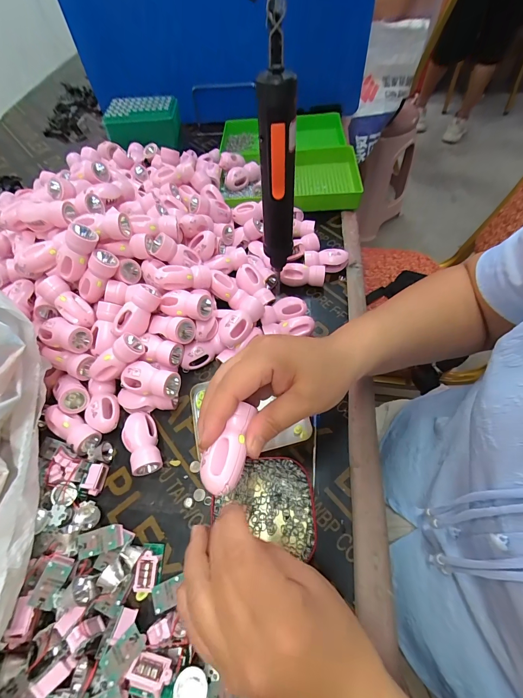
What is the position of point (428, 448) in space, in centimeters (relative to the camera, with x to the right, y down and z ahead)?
(18.3, 10.8, 35.0)

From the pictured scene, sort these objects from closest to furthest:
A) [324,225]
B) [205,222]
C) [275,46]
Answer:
[275,46] < [205,222] < [324,225]

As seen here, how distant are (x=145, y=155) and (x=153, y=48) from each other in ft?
0.808

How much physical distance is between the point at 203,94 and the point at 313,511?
844mm

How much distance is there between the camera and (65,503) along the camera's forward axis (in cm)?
31.4

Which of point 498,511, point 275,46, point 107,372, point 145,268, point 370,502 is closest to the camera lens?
point 498,511

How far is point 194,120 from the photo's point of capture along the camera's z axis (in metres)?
0.761

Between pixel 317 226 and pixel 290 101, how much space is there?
11.89 inches

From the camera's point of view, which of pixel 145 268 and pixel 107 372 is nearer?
pixel 107 372

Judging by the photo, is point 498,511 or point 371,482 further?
point 371,482

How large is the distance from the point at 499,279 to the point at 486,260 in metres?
0.036

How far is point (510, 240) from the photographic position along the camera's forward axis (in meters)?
0.299

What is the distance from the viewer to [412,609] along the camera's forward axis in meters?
0.307

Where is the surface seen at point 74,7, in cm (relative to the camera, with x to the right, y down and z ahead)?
(-34.9, -63.7, 59.8)

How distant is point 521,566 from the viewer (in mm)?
187

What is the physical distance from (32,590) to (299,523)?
236 mm

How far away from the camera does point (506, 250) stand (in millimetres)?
288

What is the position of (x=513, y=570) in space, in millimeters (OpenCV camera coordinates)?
(150, 132, 191)

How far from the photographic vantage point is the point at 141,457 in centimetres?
32.7

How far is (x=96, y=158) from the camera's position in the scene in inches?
21.17

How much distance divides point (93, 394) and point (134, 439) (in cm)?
8.0

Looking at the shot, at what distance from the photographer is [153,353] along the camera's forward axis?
36.9cm

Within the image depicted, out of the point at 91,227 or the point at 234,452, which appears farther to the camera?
the point at 91,227
